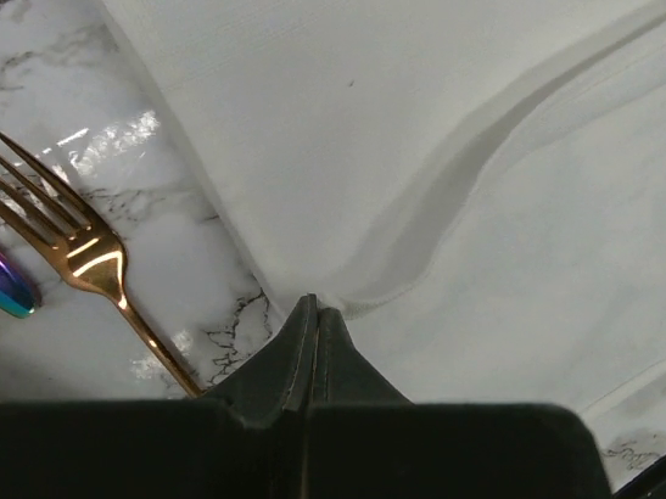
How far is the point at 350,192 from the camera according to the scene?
0.601 feet

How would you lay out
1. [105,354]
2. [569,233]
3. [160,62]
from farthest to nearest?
[569,233]
[105,354]
[160,62]

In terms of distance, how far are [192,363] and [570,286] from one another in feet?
0.563

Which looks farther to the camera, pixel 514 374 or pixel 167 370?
pixel 514 374

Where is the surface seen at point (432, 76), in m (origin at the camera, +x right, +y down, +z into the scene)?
(0.038, -0.065, 0.180)

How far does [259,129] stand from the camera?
0.557 feet

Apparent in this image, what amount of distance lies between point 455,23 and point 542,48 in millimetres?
39

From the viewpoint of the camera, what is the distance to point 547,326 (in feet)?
0.731

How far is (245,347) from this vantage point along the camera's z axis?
19.0 centimetres

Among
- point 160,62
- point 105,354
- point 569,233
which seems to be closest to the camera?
point 160,62

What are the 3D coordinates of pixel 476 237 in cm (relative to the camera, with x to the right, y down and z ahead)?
(6.1, -0.5, 20.2)

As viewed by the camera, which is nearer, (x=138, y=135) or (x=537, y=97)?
(x=138, y=135)

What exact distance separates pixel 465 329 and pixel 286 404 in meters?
0.152

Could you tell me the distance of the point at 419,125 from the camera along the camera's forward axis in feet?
0.601

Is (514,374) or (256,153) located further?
(514,374)

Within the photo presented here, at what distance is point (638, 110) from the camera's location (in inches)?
8.07

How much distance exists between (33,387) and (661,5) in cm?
28.8

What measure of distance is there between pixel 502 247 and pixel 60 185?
0.562 feet

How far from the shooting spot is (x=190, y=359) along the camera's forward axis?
7.32 inches

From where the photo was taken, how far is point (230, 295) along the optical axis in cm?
18.3

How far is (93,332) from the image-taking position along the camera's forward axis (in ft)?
0.573

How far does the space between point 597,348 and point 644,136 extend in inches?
4.07

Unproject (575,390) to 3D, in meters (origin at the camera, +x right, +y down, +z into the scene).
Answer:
(0.124, 0.072, 0.237)
